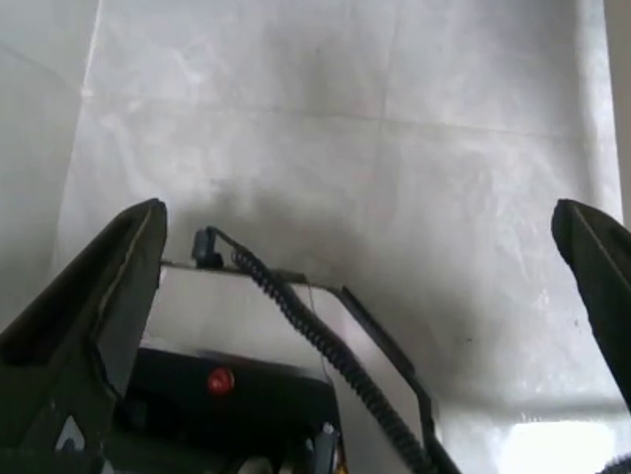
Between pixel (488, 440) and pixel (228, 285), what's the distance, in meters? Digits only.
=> 0.432
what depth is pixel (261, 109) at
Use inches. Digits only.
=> 33.5
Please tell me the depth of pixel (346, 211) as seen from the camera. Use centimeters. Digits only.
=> 80.1
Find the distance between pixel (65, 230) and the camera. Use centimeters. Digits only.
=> 93.4
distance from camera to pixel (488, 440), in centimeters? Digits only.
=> 71.9
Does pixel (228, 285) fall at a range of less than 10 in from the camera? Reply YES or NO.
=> NO
